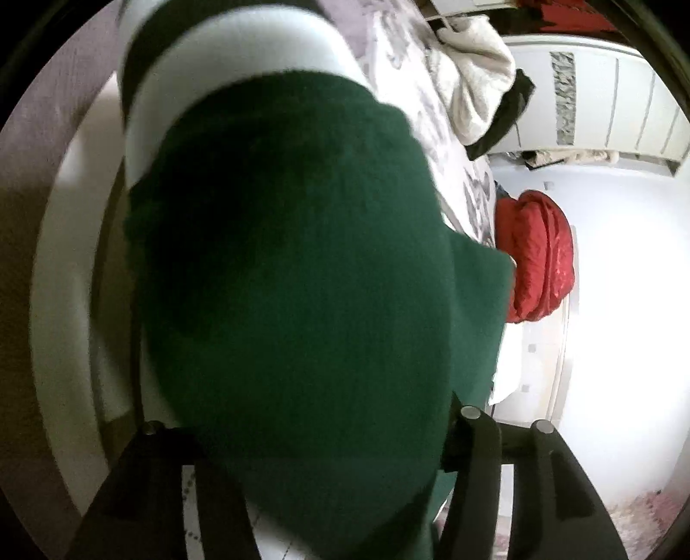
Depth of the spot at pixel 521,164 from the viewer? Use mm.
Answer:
1580 millimeters
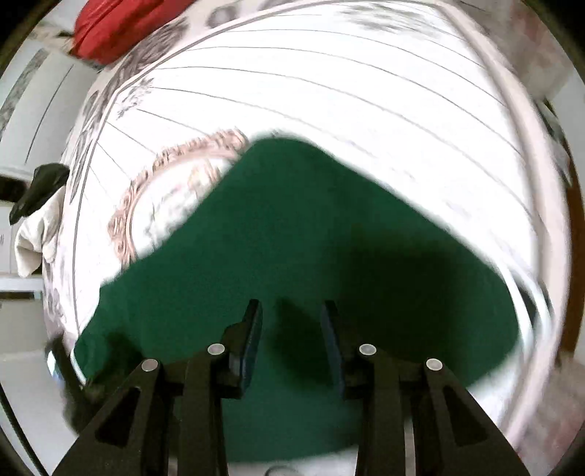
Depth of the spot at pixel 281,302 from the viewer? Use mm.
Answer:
131 millimeters
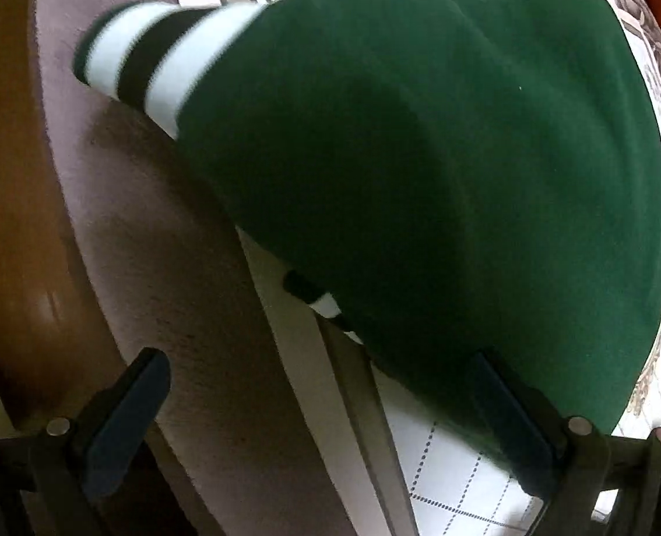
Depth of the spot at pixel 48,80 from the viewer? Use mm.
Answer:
119 millimeters
